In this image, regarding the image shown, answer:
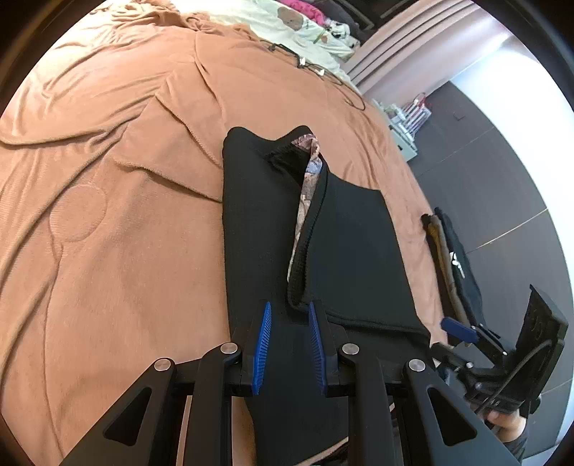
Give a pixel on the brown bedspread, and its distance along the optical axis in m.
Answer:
(118, 222), 0.127 m

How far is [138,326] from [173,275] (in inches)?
1.80

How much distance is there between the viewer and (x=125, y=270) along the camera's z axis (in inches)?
4.77

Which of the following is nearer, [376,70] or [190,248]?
[190,248]

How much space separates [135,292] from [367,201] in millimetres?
319

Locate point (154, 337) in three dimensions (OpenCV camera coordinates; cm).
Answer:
(-8.7, 5.9, 11.7)

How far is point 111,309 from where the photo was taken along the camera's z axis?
4.15 inches

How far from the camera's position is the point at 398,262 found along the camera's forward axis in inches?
11.86

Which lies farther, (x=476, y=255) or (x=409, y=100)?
(x=409, y=100)

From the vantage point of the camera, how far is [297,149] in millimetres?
203

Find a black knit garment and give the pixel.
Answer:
[258, 229]

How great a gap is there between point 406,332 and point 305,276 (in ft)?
0.478

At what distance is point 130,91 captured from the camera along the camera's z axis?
0.563 ft

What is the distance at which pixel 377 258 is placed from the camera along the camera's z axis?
0.851ft

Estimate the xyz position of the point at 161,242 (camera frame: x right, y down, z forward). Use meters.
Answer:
(-0.094, -0.004, 0.146)

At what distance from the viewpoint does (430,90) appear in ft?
3.711

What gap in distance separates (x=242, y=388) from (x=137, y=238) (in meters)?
0.131

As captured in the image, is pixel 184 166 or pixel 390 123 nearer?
pixel 184 166

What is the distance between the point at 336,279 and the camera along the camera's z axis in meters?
0.187
